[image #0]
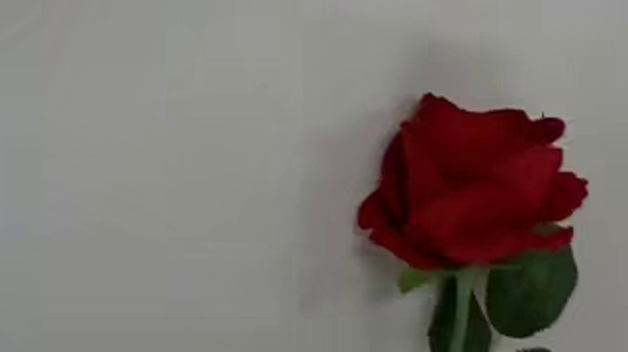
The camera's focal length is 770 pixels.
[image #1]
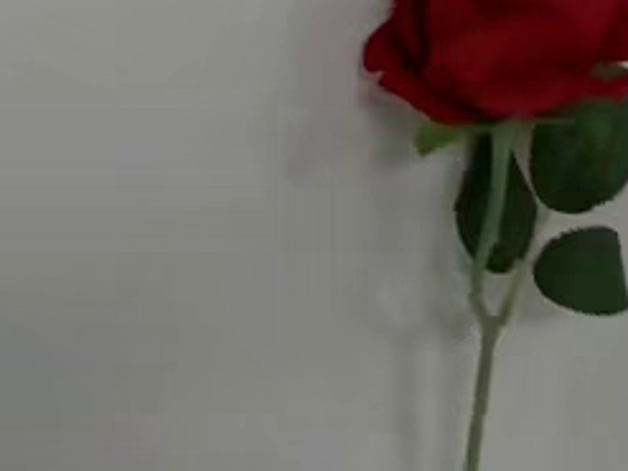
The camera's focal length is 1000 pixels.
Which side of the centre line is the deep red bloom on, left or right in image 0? right
